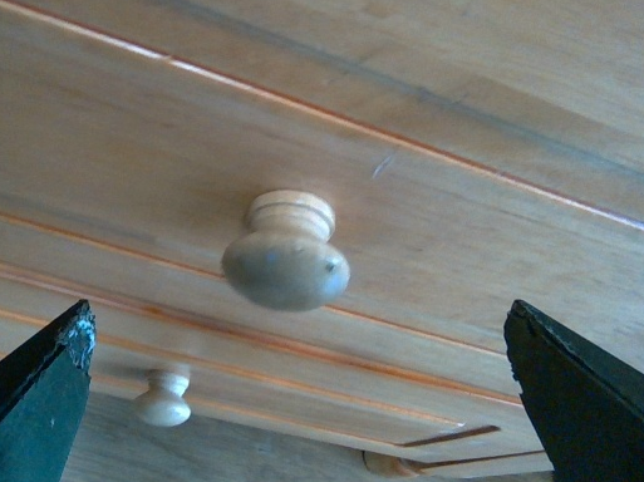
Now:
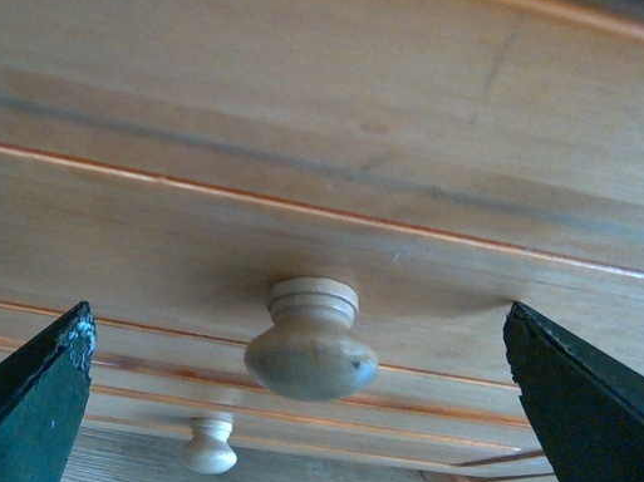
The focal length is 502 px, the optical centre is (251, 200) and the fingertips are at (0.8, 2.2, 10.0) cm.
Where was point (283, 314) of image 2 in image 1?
[263, 222]
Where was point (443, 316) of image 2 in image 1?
[411, 249]
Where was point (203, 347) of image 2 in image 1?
[175, 277]
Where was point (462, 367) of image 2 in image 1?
[422, 316]
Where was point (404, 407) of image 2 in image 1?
[360, 364]
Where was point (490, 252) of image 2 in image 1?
[463, 172]
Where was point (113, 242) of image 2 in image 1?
[106, 135]
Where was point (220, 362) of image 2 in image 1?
[188, 297]
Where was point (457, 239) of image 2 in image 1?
[435, 153]
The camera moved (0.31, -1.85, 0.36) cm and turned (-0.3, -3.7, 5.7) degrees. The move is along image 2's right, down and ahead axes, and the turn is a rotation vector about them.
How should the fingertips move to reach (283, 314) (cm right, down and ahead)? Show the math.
In image 1: (263, 222)
Lens distortion: small
Without the rotation = (263, 222) rotated by (0.3, 3.7, -5.7) degrees = (297, 217)
Shift in y = 217 - 314 = -97 px
Pixels from centre = 217 - 200 = 17 px
Depth = (focal length × move down - pixels from centre × move ahead) / shift = (502 × (-1.85) - 17 × 0.36) / (-97) = (-928.7 - 6.12) / (-97) = -934.82 / (-97) = 9.6 cm
Right of the camera = (x - centre x) × depth / focal length = (283 - 251) × 9.6 / 502 = 0.6 cm
Down from the camera = (y - centre y) × depth / focal length = (314 - 200) × 9.6 / 502 = 2.2 cm
From the fingertips = (right, down, depth) - fingertips = (0.6, 2.2, 9.6) - (0.8, 2.2, 10.0) = (-0.2, 0.0, -0.4) cm
Between the fingers? yes
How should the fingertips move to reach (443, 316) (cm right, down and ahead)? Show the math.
In image 1: (411, 249)
Lens distortion: small
Without the rotation = (411, 249) rotated by (0.3, 3.7, -5.7) degrees = (451, 229)
Shift in y = 229 - 316 = -87 px
Pixels from centre = 229 - 200 = 29 px
Depth = (focal length × move down - pixels from centre × move ahead) / shift = (502 × (-1.85) - 29 × 0.36) / (-87) = (-928.7 - 10.44) / (-87) = -939.14 / (-87) = 10.8 cm
Right of the camera = (x - centre x) × depth / focal length = (443 - 251) × 10.8 / 502 = 4.1 cm
Down from the camera = (y - centre y) × depth / focal length = (316 - 200) × 10.8 / 502 = 2.5 cm
From the fingertips = (right, down, depth) - fingertips = (4.1, 2.5, 10.8) - (0.8, 2.2, 10.0) = (3.3, 0.3, 0.8) cm
Between the fingers? maybe
